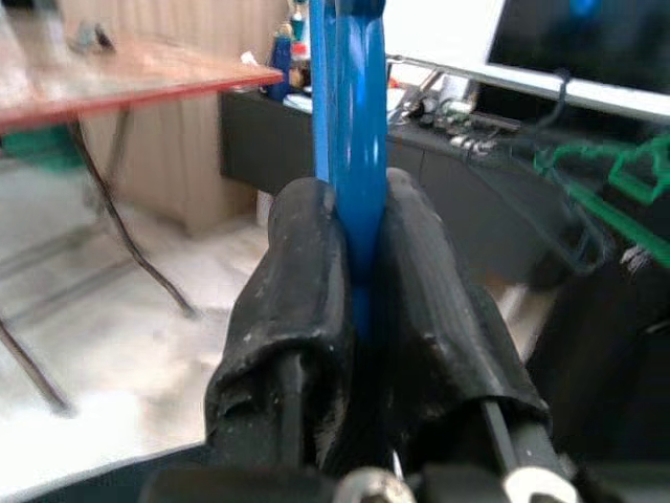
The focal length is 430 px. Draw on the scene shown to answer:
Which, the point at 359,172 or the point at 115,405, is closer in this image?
the point at 359,172

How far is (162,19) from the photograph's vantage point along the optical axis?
1.238 m

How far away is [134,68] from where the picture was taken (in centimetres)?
85.7

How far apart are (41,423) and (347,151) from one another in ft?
3.699

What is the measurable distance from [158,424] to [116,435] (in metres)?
0.084

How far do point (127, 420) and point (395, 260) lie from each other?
3.510 ft

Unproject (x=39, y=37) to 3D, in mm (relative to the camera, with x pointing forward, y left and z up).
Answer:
(925, 648, 456)

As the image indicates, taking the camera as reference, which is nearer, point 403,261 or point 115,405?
point 403,261

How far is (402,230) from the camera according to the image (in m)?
0.069

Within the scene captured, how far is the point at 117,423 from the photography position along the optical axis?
0.932 metres

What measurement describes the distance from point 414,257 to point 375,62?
3.2 cm

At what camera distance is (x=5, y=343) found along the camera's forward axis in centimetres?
91.5

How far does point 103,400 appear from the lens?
97.1cm

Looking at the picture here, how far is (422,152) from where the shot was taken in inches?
45.55

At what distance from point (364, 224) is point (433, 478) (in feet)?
0.130

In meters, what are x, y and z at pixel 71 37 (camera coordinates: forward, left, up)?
(0.968, 0.605, 0.478)

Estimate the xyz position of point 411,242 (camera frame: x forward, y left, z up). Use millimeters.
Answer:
(66, -12, 1)

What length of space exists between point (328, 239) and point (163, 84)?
86.5 centimetres

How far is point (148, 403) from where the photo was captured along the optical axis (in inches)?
38.61

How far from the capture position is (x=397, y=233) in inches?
2.71
